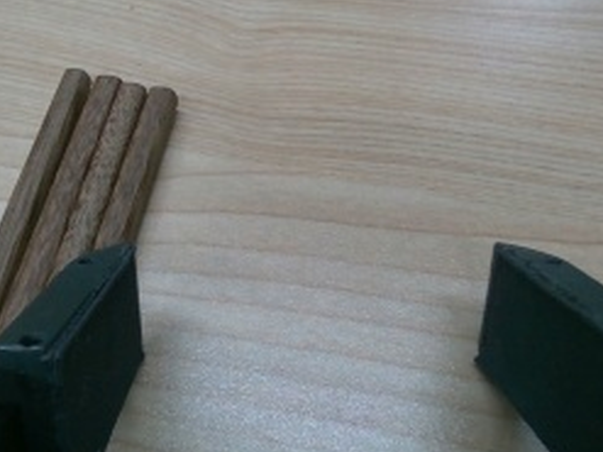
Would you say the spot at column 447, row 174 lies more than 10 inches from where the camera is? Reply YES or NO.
NO
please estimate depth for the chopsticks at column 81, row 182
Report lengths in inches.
The photo places the chopsticks at column 81, row 182 at a depth of 4.5 inches.
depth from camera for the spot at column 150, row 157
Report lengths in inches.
The z-distance from the camera to the spot at column 150, row 157 is 4.8 inches.
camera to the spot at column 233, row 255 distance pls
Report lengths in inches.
Looking through the camera, the spot at column 233, row 255 is about 4.5 inches away.
